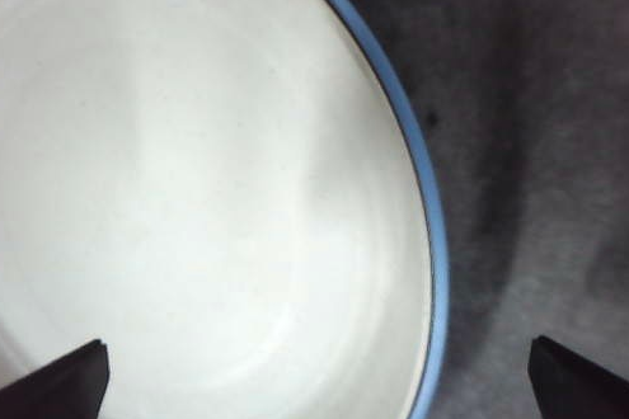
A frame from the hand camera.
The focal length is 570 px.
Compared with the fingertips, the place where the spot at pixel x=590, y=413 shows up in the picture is lower.
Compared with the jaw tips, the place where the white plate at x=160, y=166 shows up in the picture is higher.
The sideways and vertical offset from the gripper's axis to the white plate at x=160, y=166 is 52 millimeters to the left and 21 millimeters up.
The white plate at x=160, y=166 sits 184 millimeters from the camera.
